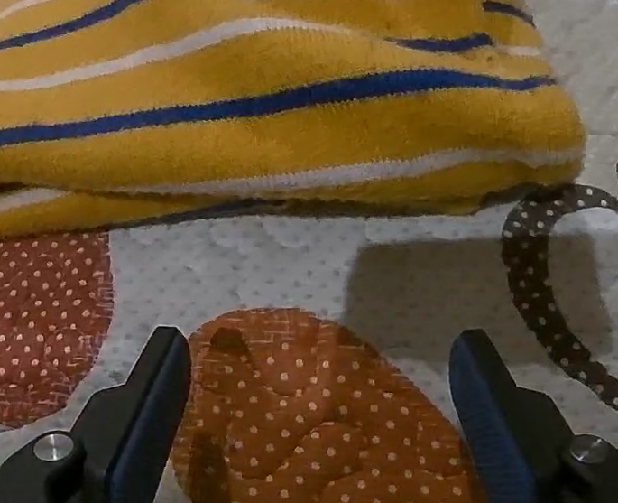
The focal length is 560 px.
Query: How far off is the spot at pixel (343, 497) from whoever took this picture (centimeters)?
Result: around 12.2 centimeters
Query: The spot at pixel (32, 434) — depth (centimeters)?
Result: around 13.5 centimeters
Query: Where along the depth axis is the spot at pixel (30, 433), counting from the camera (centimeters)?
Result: around 13.5 centimeters
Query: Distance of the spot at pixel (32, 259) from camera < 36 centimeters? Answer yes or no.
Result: yes
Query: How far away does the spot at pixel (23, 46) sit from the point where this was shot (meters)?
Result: around 0.155 meters
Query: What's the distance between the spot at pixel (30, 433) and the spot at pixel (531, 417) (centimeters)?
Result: around 12.6 centimeters
